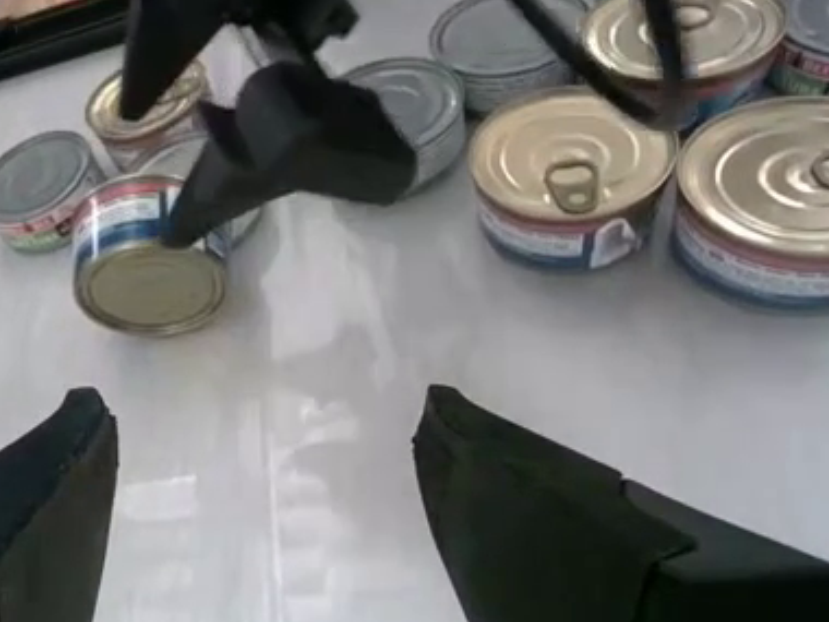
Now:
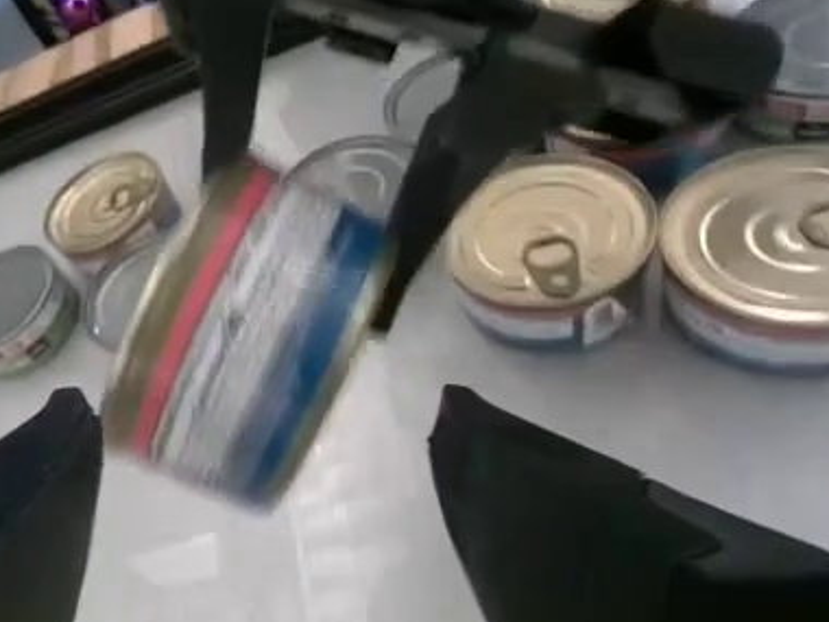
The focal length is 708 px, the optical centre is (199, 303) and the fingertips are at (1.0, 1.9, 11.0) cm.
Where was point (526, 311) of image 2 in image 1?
[542, 224]
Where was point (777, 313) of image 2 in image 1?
[779, 244]
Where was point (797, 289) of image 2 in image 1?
[800, 224]
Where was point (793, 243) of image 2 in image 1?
[802, 183]
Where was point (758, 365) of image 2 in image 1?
[752, 295]
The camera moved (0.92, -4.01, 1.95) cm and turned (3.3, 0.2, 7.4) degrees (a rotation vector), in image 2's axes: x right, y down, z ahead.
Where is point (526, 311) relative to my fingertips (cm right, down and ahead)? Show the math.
Match in image 1: (542, 224)
Lens distortion: small
Corrected for the turn = (542, 224) rotated by (-3.3, -0.2, -7.4) degrees = (526, 222)
Disparity in y = 222 - 311 = -89 px
Pixels from centre = 222 - 303 = -81 px
Depth = (focal length · move down - pixels from centre · move ahead) / disparity = (708 · (-4.01) - (-81) · 1.95) / (-89) = (-2839.08 - (-157.95)) / (-89) = -2681.13 / (-89) = 30.1 cm
Right of the camera = (x - centre x) · depth / focal length = (526 - 199) · 30.1 / 708 = 13.9 cm
Down from the camera = (y - centre y) · depth / focal length = (311 - 303) · 30.1 / 708 = 0.3 cm
Offset = (right, down, depth) - fingertips = (13.9, 0.3, 30.1) - (1.0, 1.9, 11.0) = (12.9, -1.6, 19.1) cm
Between the fingers? no
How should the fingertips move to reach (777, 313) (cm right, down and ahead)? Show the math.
Match in image 1: (779, 244)
Lens distortion: small
Corrected for the turn = (779, 244) rotated by (-3.3, -0.2, -7.4) degrees = (762, 212)
Disparity in y = 212 - 313 = -101 px
Pixels from centre = 212 - 303 = -91 px
Depth = (focal length · move down - pixels from centre · move ahead) / disparity = (708 · (-4.01) - (-91) · 1.95) / (-101) = (-2839.08 - (-177.45)) / (-101) = -2661.63 / (-101) = 26.4 cm
Right of the camera ≈ 21.9 cm
Down from the camera ≈ 0.4 cm
Offset = (right, down, depth) - fingertips = (21.9, 0.4, 26.4) - (1.0, 1.9, 11.0) = (20.9, -1.5, 15.4) cm
Between the fingers? no
